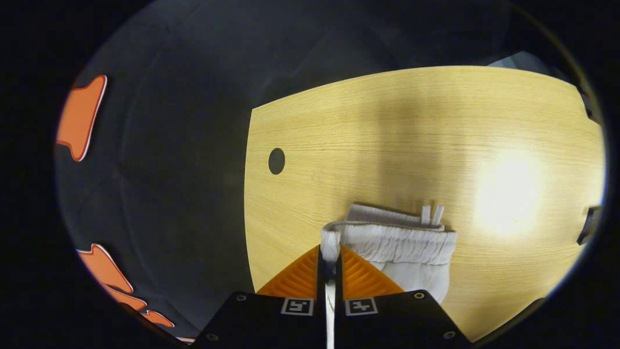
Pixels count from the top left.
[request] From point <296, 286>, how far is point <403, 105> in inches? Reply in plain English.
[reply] That's roughly 8.6 inches.
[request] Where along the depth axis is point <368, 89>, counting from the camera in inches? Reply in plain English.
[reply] It's roughly 8.2 inches from the lens.
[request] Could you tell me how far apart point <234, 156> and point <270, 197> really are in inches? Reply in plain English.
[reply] Around 5.1 inches, point to point.
